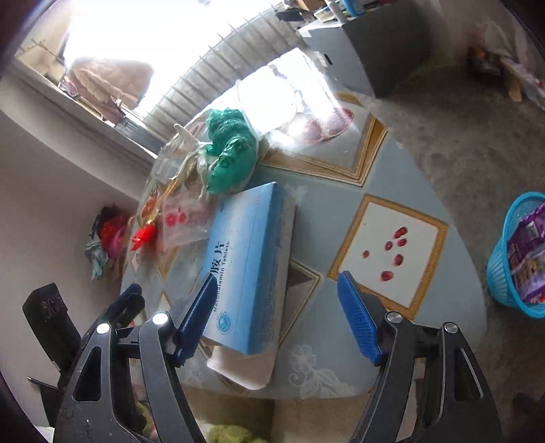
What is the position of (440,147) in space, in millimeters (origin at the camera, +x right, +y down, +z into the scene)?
(551, -263, 522)

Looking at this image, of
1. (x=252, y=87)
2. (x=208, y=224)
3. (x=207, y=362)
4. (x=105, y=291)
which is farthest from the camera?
(x=105, y=291)

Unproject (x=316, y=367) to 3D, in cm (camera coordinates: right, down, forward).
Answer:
(2.5, 9.5, 11.4)

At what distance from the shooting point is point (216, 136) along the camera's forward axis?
211 millimetres

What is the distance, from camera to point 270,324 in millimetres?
133

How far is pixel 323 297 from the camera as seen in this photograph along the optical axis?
0.134m

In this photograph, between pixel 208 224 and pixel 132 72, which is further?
pixel 132 72

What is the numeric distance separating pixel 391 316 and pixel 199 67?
7.816 ft

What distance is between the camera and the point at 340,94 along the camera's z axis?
21.2cm

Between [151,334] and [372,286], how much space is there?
4.80 inches

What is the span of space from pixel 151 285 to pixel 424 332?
365 mm

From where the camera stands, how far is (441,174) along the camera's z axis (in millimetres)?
500

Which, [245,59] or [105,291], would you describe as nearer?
[105,291]

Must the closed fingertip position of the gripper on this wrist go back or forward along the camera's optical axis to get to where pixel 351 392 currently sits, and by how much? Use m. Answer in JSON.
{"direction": "back", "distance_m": 0.035}

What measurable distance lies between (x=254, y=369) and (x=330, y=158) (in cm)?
18.8

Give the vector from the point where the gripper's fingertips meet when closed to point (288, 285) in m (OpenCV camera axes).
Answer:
(0.006, 0.010, 0.025)

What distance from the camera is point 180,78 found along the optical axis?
1.615 metres

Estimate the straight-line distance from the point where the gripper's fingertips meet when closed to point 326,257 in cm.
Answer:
3.9

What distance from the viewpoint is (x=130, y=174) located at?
111.2 cm

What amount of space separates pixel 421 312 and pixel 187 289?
0.239 meters

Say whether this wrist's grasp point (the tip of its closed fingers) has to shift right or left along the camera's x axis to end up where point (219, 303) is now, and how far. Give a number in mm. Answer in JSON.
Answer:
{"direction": "left", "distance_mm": 45}

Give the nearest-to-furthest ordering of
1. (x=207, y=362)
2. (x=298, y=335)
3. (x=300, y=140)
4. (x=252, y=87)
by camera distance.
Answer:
(x=298, y=335), (x=207, y=362), (x=300, y=140), (x=252, y=87)

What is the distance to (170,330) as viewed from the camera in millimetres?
68

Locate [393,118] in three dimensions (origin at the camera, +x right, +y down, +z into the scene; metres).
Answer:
(0.463, -0.429, 0.675)

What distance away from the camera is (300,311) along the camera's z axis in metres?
0.139

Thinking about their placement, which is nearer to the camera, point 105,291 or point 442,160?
point 442,160

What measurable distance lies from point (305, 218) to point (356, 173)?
56mm
